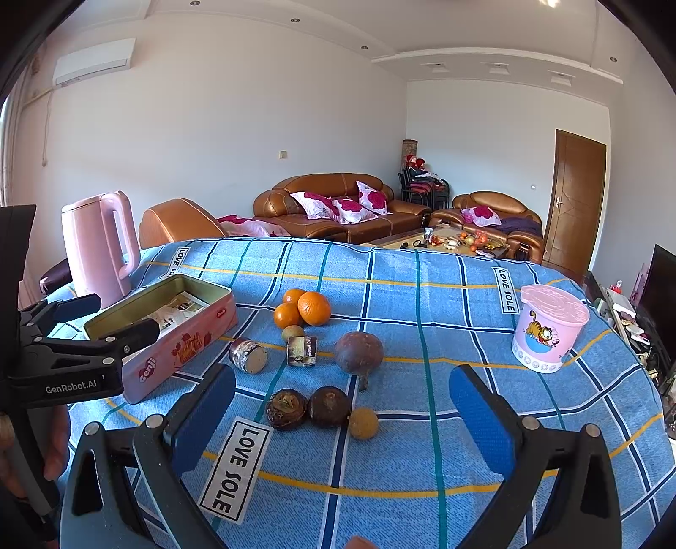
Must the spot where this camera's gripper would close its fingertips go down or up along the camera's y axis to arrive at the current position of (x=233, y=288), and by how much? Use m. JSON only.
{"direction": "up", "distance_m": 0.041}

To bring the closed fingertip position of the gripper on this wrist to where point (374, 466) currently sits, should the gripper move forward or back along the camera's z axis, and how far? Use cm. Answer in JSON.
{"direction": "forward", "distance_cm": 3.8}

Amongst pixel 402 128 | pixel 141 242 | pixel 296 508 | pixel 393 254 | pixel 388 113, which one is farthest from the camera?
pixel 402 128

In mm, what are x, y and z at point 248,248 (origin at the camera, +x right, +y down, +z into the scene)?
(-175, -81, 465)

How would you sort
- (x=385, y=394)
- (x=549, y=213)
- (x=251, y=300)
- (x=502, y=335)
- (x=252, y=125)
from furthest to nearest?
(x=549, y=213)
(x=252, y=125)
(x=251, y=300)
(x=502, y=335)
(x=385, y=394)

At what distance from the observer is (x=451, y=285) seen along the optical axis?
15.18 inches

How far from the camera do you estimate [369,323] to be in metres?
0.35

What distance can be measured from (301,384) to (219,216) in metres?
2.46

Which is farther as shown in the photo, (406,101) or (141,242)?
(406,101)

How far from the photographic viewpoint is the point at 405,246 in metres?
1.67

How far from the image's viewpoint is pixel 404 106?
3615mm

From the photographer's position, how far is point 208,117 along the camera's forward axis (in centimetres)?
176.8

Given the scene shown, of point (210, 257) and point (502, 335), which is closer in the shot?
point (502, 335)

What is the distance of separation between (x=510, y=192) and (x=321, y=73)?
3.14m

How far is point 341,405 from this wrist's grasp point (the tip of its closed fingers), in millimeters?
95

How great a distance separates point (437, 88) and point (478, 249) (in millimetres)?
3544

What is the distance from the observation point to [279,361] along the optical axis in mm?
278

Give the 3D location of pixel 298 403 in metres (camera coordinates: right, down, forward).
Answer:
(-0.036, 0.096, 0.204)

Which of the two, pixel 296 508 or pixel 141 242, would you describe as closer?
pixel 296 508

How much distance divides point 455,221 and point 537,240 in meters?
1.10

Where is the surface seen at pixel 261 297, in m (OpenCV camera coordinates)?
(-0.127, 0.010, 0.402)

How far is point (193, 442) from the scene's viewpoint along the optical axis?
6.4 cm

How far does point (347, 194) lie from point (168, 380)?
3.00 meters

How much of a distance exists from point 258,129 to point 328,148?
101.1 centimetres

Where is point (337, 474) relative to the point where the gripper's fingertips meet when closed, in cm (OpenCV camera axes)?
(-0.4, 10.2, 3.1)

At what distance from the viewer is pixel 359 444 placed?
188mm

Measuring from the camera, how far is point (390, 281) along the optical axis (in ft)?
1.32
